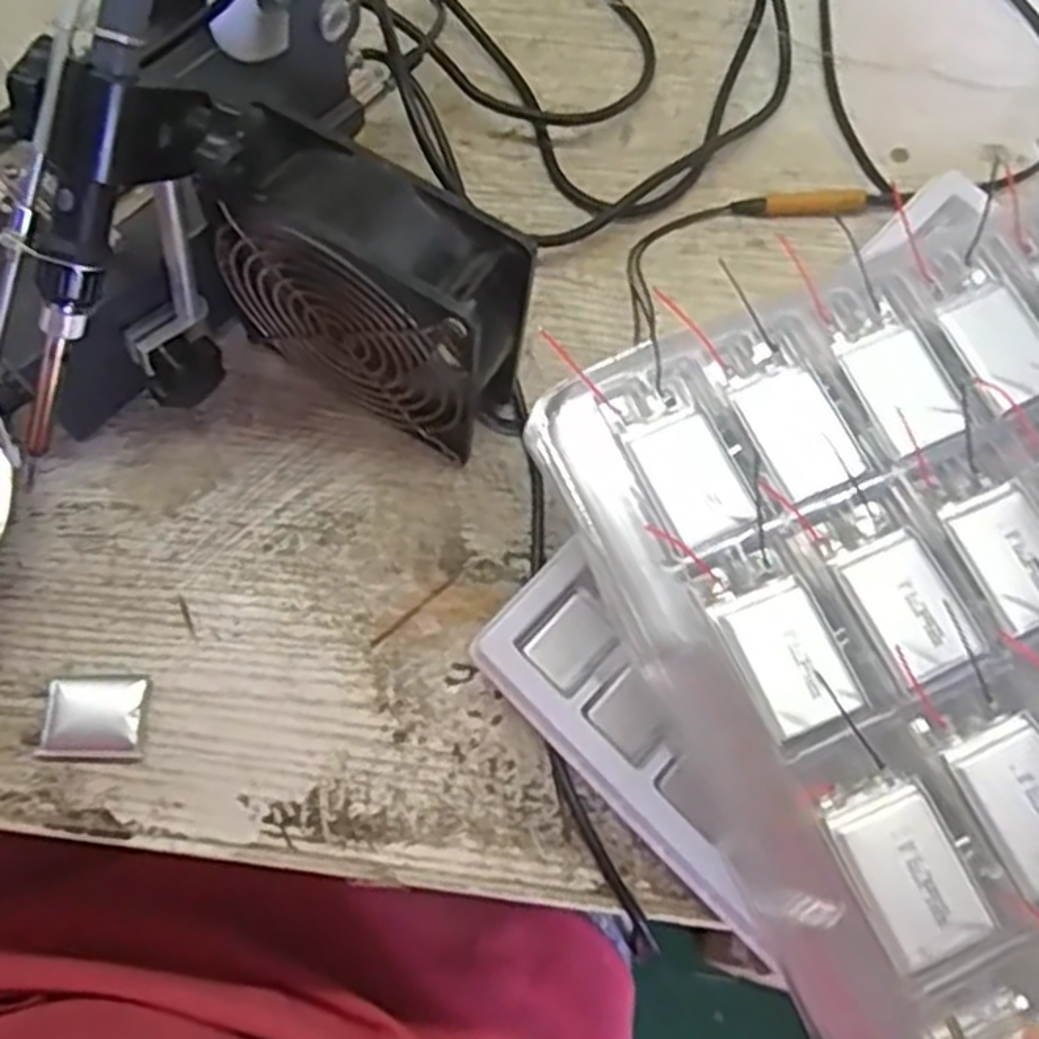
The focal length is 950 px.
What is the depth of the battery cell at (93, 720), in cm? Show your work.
Endpoints: (43, 720), (144, 720)
True size ≈ 3.9 cm
Apparent size = 144 - 43 = 101 px
Depth = focal length × true size / apparent size = 950 × 3.9 / 101 = 36.7 cm
